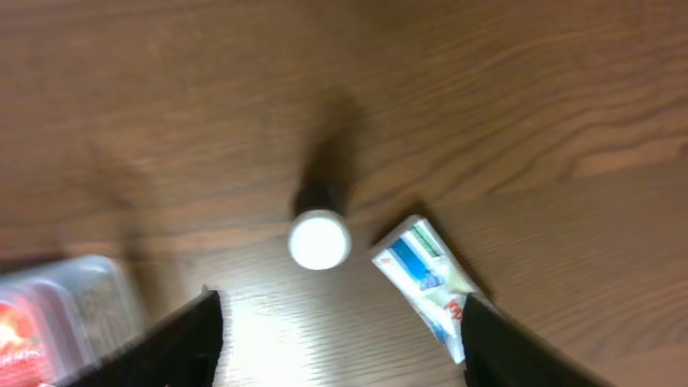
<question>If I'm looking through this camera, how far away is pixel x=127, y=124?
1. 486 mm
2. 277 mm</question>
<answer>2</answer>
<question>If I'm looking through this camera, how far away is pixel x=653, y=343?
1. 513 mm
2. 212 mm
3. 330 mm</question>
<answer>3</answer>
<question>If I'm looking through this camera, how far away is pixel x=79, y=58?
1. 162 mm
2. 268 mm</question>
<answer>2</answer>
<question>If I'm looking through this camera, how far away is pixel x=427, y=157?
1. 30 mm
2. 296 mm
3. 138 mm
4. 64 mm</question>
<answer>2</answer>
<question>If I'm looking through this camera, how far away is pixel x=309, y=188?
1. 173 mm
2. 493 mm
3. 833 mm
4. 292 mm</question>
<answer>4</answer>
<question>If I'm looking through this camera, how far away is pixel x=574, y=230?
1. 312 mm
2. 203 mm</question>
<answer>1</answer>
